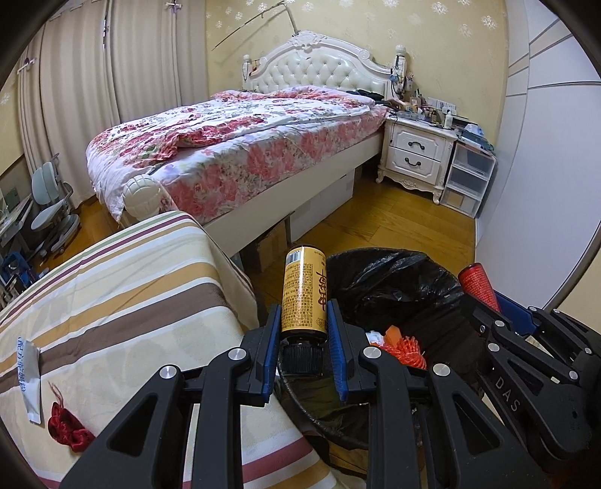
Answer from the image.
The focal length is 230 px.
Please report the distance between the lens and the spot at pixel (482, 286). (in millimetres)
Around 130 millimetres.
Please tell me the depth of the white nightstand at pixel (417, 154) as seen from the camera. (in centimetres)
I'd say 138.4 centimetres.
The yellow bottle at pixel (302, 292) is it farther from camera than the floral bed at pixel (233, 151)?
no
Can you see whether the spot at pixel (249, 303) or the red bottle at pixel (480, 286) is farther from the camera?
The spot at pixel (249, 303) is the more distant one.
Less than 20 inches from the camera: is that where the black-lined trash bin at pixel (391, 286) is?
yes
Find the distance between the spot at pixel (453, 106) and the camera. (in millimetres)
Estimated at 1284 millimetres.
